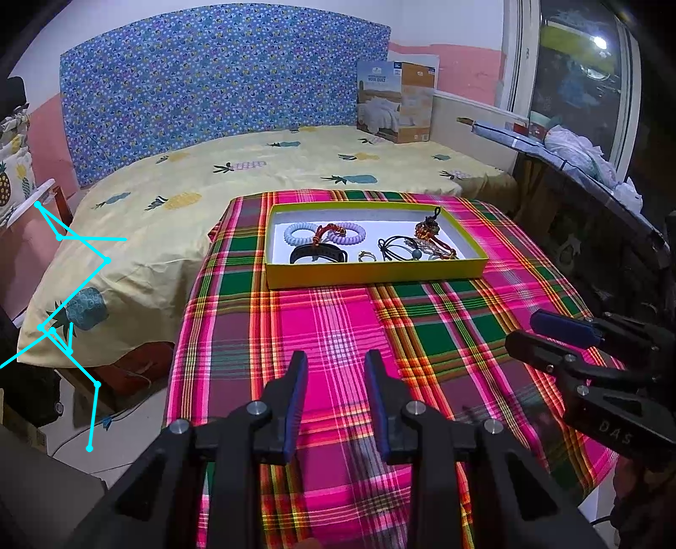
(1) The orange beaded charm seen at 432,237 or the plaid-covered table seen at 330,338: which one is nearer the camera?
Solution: The plaid-covered table is nearer.
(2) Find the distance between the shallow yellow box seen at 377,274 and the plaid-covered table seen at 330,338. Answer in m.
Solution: Just about 0.093m.
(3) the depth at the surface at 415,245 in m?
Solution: Maybe 0.356m.
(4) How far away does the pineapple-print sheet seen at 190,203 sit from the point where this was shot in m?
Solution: 0.601m or so.
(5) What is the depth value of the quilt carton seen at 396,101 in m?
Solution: The camera is 1.200m from the quilt carton seen at 396,101.
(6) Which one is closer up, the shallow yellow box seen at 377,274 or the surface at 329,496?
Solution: The closer one is the surface at 329,496.
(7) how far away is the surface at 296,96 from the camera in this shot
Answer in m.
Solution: The depth is 1.237m.
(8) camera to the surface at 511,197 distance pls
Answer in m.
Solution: Its depth is about 1.048m.
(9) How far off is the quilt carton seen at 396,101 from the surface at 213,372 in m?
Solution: approx 1.520m
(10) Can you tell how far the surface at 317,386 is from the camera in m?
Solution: About 0.196m.
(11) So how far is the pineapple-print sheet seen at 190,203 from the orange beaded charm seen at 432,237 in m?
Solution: Approximately 0.598m.
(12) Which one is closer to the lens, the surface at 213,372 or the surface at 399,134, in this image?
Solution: Closer: the surface at 213,372
